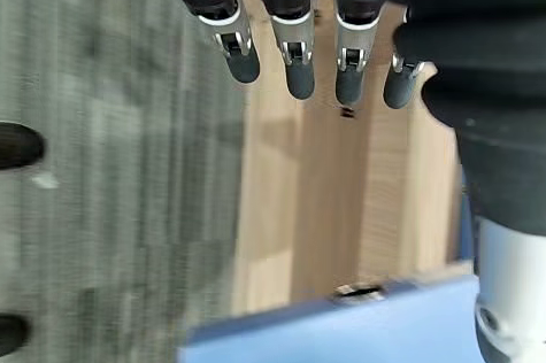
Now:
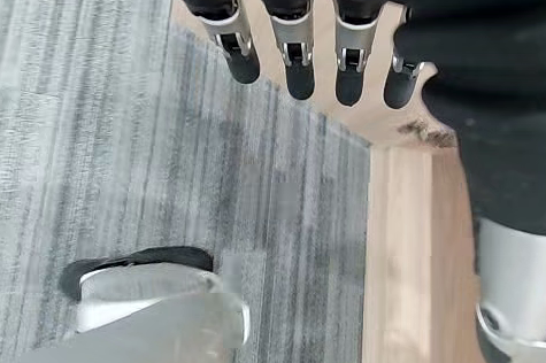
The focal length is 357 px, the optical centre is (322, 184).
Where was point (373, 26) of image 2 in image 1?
on the gripper
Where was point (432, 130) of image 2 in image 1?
hidden
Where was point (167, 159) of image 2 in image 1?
out of view
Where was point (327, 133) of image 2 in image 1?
hidden
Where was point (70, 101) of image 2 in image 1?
out of view
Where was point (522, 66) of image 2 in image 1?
on the gripper
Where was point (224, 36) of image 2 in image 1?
on the gripper
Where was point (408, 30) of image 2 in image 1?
on the gripper
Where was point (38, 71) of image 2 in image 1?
out of view
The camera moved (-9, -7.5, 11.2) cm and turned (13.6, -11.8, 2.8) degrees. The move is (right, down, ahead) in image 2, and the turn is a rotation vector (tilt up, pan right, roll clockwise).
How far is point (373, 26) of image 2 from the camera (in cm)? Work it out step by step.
Match in image 1: it moves with the camera, so can't triangulate
Depth by eye ≈ 14.1 cm
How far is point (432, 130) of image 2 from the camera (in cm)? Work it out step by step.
Match in image 1: hidden, so can't triangulate
Depth by eye ≈ 57.5 cm
